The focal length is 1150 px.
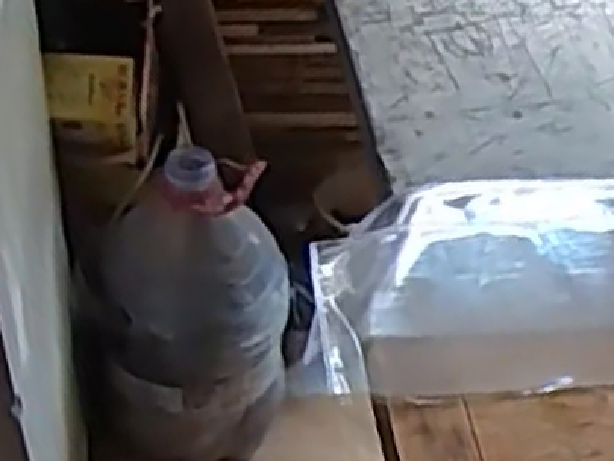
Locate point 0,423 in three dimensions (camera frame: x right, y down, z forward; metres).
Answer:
(-0.265, 0.169, 1.011)

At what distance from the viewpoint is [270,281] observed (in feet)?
4.769

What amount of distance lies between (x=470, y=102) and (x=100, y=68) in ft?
2.209

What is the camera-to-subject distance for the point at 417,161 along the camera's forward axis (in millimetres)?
682

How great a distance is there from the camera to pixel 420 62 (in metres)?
0.774

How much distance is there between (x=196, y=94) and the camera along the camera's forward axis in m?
1.701

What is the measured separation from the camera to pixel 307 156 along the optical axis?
183.2cm

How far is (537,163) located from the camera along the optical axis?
67.8 cm

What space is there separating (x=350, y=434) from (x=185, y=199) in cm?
43.5

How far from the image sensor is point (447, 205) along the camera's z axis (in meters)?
0.655

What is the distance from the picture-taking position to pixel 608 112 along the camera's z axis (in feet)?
2.391

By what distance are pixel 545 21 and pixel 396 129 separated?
0.582 ft

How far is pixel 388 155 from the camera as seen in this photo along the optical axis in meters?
0.687

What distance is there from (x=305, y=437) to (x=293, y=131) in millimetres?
485

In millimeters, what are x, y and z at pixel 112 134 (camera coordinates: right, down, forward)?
(-221, -109, 1342)

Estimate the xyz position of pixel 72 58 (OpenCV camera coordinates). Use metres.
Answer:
(-0.261, -0.191, 1.316)
